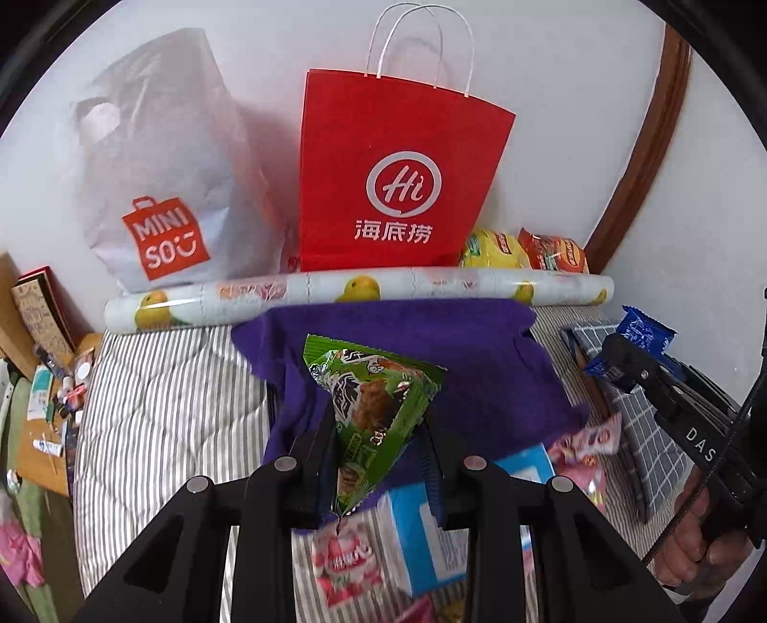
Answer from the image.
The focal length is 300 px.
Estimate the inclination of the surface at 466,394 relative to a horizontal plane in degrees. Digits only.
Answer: 2
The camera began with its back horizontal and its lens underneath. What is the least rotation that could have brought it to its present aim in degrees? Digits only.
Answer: 44
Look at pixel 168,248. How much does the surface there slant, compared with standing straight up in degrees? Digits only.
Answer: 20
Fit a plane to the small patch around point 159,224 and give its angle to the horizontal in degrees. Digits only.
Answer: 79
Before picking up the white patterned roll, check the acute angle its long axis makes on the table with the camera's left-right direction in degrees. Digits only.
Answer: 14
